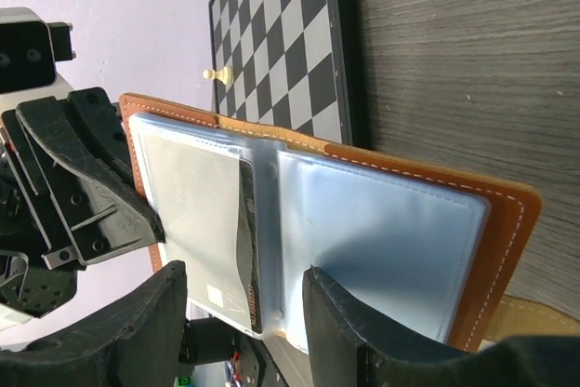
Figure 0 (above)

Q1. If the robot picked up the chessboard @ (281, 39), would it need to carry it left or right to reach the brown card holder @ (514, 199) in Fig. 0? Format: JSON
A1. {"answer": "right"}

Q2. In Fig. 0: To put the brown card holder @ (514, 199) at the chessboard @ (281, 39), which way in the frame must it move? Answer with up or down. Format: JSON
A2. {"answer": "up"}

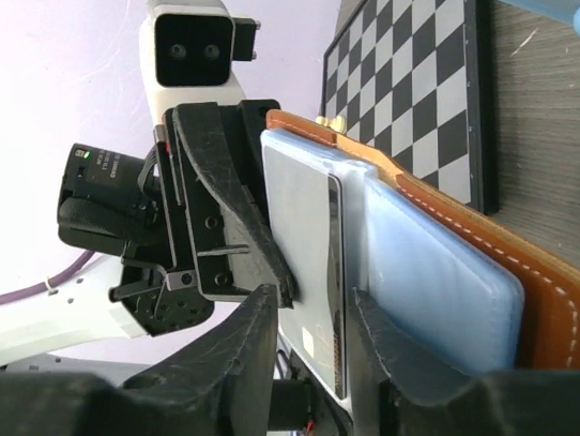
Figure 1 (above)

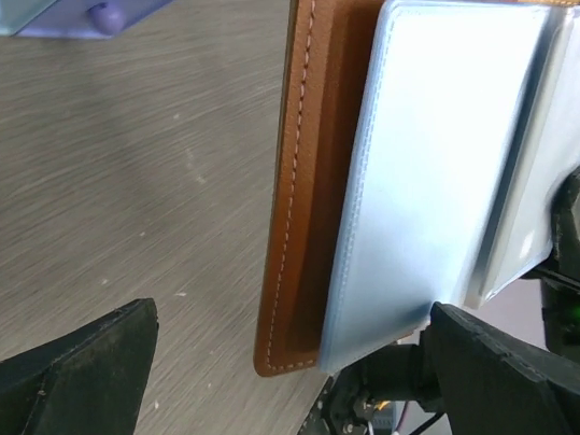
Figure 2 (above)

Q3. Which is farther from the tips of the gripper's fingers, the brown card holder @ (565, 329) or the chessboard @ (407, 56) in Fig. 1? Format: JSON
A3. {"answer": "chessboard"}

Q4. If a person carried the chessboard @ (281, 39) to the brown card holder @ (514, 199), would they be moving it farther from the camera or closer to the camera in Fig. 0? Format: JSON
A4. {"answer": "closer"}

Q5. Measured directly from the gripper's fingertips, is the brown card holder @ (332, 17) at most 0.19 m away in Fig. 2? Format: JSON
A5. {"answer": true}

